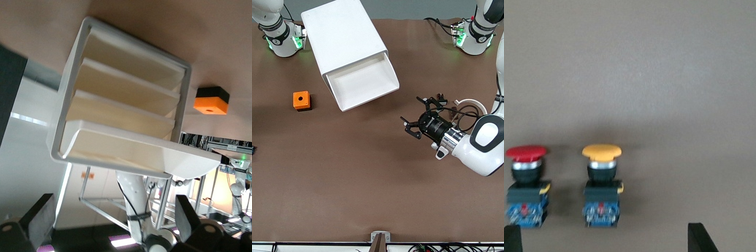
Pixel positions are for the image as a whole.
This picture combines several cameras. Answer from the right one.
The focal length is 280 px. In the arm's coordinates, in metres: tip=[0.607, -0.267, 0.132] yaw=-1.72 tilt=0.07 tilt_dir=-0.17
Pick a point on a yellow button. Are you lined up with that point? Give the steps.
Yellow button: at (601, 184)
Where the gripper would land: (611, 180)
Offset right in the image: about -0.010 m
Offset up in the image: about -0.005 m
Image right, in the arm's axes = (cos(yaw), sin(yaw)) = (cos(-1.72), sin(-1.72)) = (-0.149, -0.989)
Image up, in the arm's axes = (-sin(yaw), cos(yaw)) = (0.989, -0.149)
Move = offset right * image right + offset up * image up = -0.010 * (-0.149, -0.989) + (-0.005) * (0.989, -0.149) = (-0.003, 0.011) m
Target = tip + move = (0.607, -0.267) + (-0.003, 0.011) = (0.604, -0.256) m
Length of the move = sqrt((-0.003)^2 + 0.011^2) = 0.011 m
Lined up (within 0.02 m)? 0.011 < 0.02, so yes
